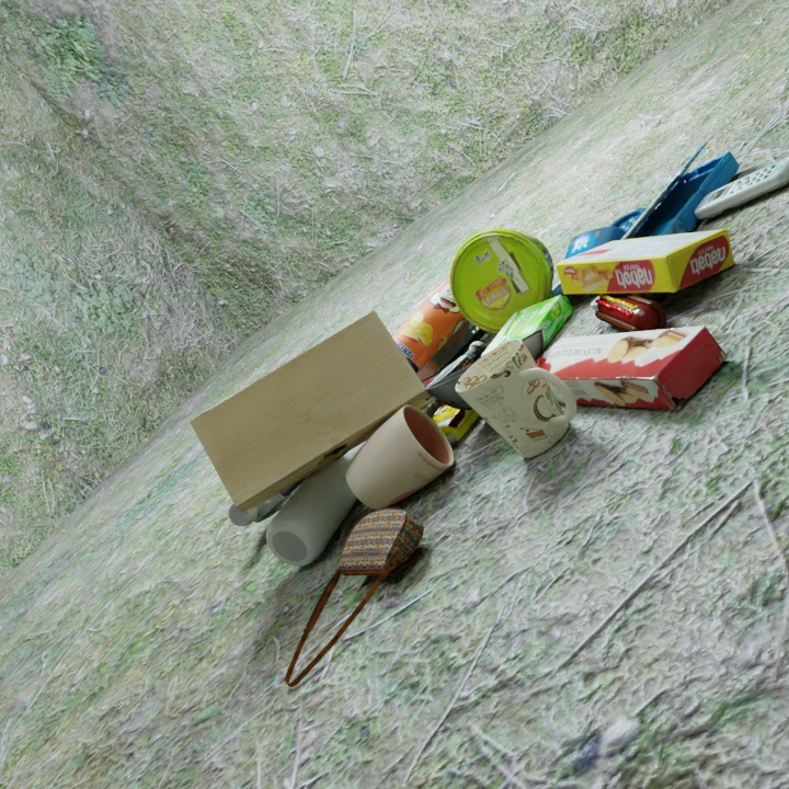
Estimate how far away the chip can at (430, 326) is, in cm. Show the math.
Edges: (448, 283), (421, 380)
True size across the view ≈ 14.7 cm
Size in pixels = √((448 - 421)² + (380 - 283)²) = 101 px
Focal length ≈ 1010 px
Depth = focal length · true size / size in pixels = 1010 · 14.7 / 101 = 147.0 cm
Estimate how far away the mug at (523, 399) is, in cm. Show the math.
Edges: (480, 356), (563, 437)
True size across the view ≈ 11.2 cm
Size in pixels = √((563 - 480)² + (437 - 356)²) = 116 px
Depth = focal length · true size / size in pixels = 1010 · 11.2 / 116 = 97.5 cm
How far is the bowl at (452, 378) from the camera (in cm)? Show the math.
Edges: (442, 404), (538, 330)
True size across the view ≈ 13.9 cm
Size in pixels = √((538 - 442)² + (404 - 330)²) = 121 px
Depth = focal length · true size / size in pixels = 1010 · 13.9 / 121 = 116.0 cm
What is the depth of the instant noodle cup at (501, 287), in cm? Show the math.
Edges: (449, 280), (553, 280)
True size across the view ≈ 14.7 cm
Size in pixels = 553 - 449 = 104 px
Depth = focal length · true size / size in pixels = 1010 · 14.7 / 104 = 142.8 cm
